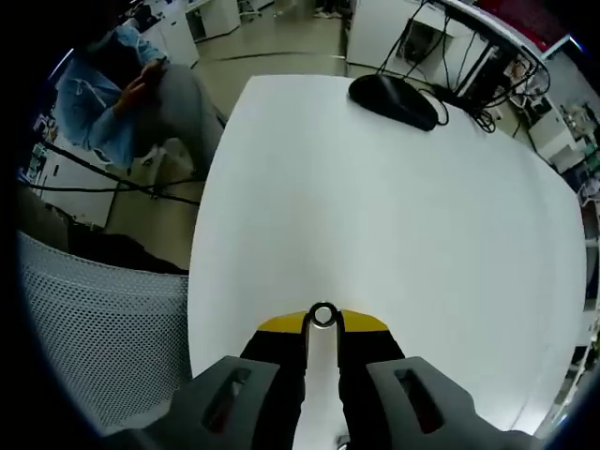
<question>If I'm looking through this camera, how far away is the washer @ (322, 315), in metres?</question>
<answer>~0.125 m</answer>
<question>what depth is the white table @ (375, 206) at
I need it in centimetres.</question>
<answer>~17.0 cm</answer>
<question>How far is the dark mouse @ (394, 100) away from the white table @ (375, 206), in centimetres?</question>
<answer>~13.3 cm</answer>
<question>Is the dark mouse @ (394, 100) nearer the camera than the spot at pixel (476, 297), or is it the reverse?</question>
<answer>the spot at pixel (476, 297)</answer>
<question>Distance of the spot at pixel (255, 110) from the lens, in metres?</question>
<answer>~0.198 m</answer>
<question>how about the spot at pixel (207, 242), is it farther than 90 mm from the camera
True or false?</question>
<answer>true</answer>
